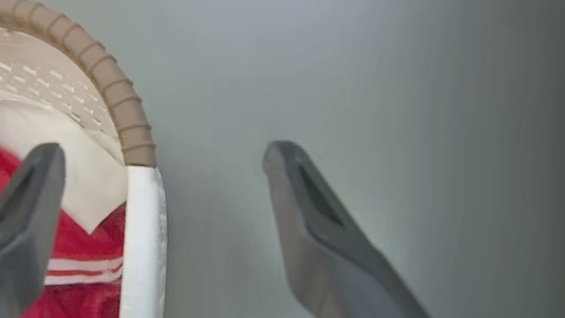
how far away is pixel column 99, row 301 from the camera in this shot
Answer in a sentence.
=> The z-distance from the camera to pixel column 99, row 301 is 0.231m.
Which of these two is further from the camera: pixel column 359, row 278, pixel column 507, row 226? Answer in a sentence.
=> Of pixel column 359, row 278 and pixel column 507, row 226, the one with the larger depth is pixel column 507, row 226.
For this image, determine the depth of pixel column 536, row 253. Answer in a sentence.
=> The photo places pixel column 536, row 253 at a depth of 0.249m.
depth from camera for pixel column 11, row 153
Answer in a sentence.
=> Pixel column 11, row 153 has a depth from the camera of 0.215m.
Which one is more distant from the lens: pixel column 9, row 74 or pixel column 86, row 298? Answer in a sentence.
=> Between pixel column 9, row 74 and pixel column 86, row 298, the object deeper in the scene is pixel column 86, row 298.
